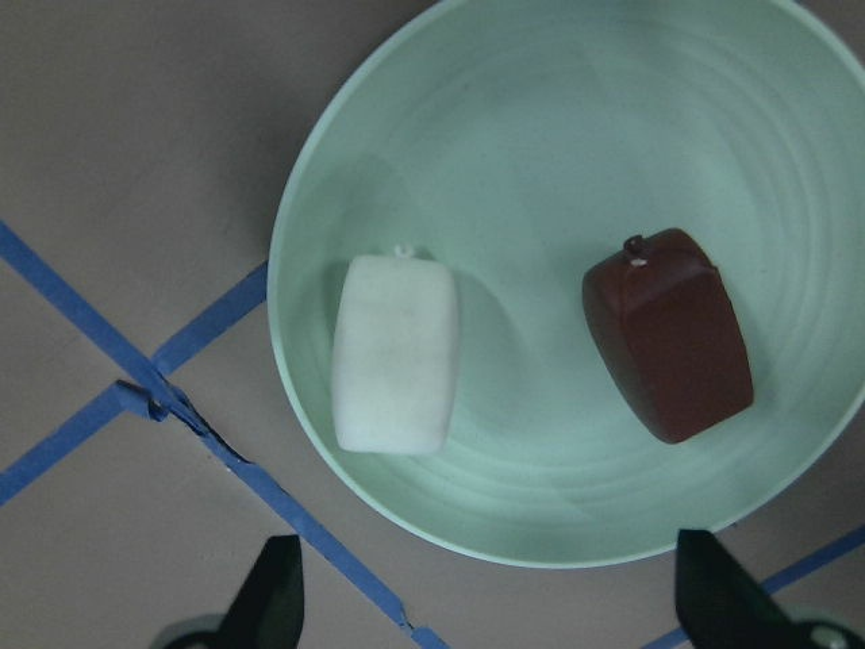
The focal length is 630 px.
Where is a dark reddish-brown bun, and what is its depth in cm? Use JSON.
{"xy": [671, 350], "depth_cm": 17.7}
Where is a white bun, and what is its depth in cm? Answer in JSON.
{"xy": [395, 353], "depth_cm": 17.9}
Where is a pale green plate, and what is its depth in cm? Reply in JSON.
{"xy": [541, 162], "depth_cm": 19.8}
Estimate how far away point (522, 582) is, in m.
0.267
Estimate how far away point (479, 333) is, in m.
0.218
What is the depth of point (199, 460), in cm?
23.8
